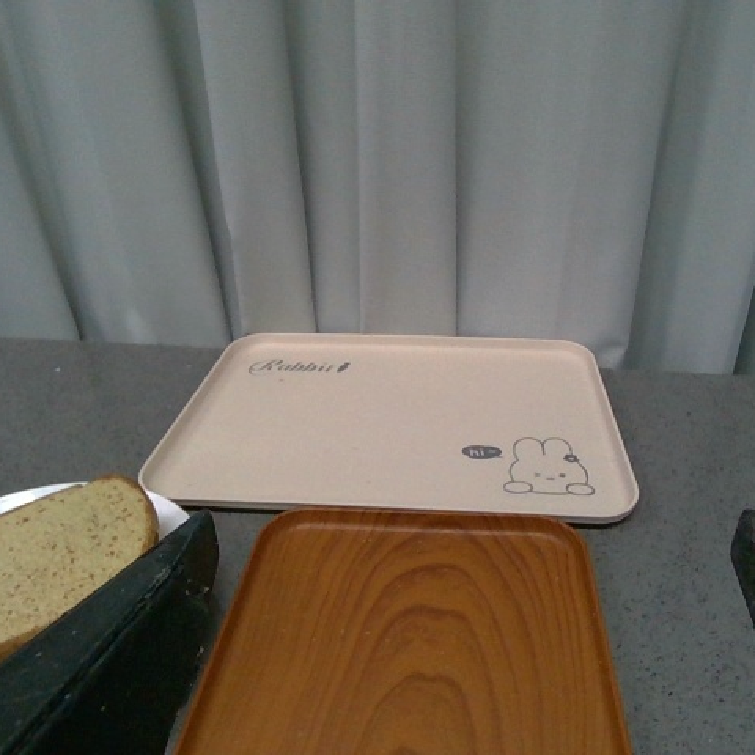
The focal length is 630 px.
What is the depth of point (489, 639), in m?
0.363
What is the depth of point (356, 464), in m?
0.509
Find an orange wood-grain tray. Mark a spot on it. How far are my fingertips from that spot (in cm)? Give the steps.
Where the fingertips would meet: pixel (460, 525), depth ≈ 10.0 cm
Orange wood-grain tray: pixel (408, 633), depth ≈ 36.8 cm
Forward = object depth - fingertip depth = 36.8 - 10.0 = 26.8 cm
Right of the fingertips ≈ -1.0 cm
Down from the fingertips ≈ 12.4 cm
Distance = sqrt(forward^2 + right^2 + down^2) = sqrt(26.8^2 + (-1.0)^2 + 12.4^2) = 29.5 cm
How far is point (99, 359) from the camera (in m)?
0.669
